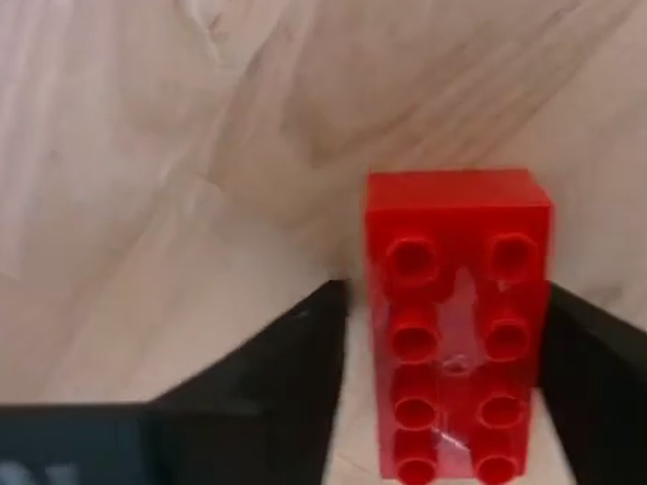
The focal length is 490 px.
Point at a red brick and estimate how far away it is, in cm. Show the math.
Position in the image: (457, 318)
Opposite edges: (371, 326), (542, 326)
Apparent size = 542 - 371 = 171 px
Physical size ~ 3.0 cm
Depth = focal length * physical size / apparent size = 490 * 3.0 / 171 = 8.6 cm
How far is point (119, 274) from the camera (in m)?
0.104
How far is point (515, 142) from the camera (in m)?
0.091
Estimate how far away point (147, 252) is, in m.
0.102
